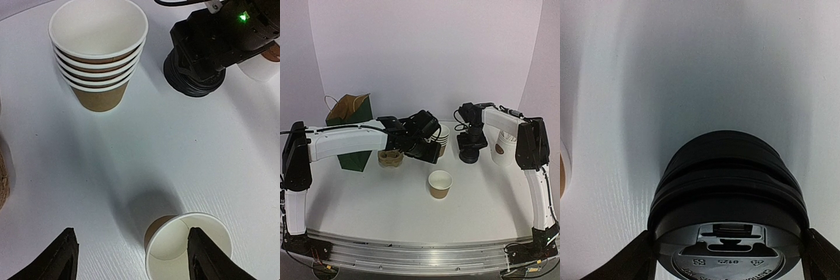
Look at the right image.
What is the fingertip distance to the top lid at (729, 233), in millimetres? The fingertips are 23 millimetres from the top lid at (729, 233).
